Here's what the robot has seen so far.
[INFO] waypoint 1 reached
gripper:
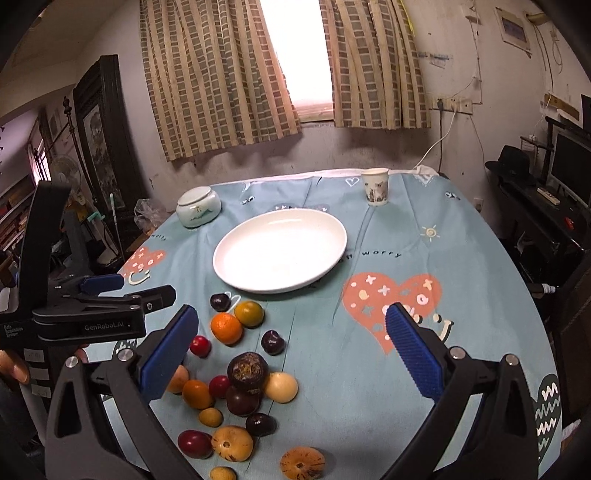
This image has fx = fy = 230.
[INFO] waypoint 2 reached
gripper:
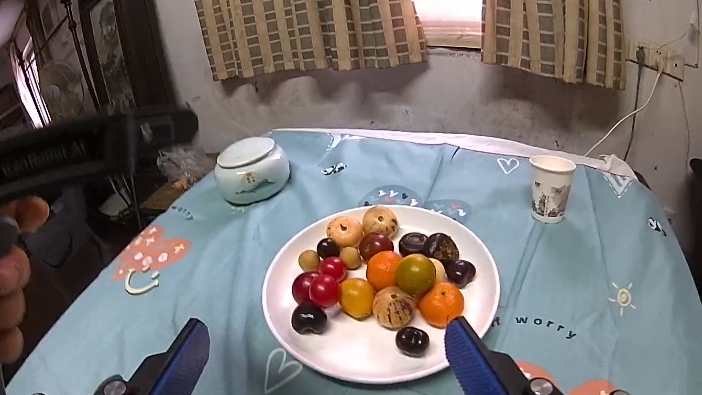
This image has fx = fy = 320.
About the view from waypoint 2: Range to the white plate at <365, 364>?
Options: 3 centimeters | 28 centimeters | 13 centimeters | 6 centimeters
28 centimeters
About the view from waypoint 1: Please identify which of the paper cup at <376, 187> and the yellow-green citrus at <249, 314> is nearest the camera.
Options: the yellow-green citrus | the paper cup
the yellow-green citrus
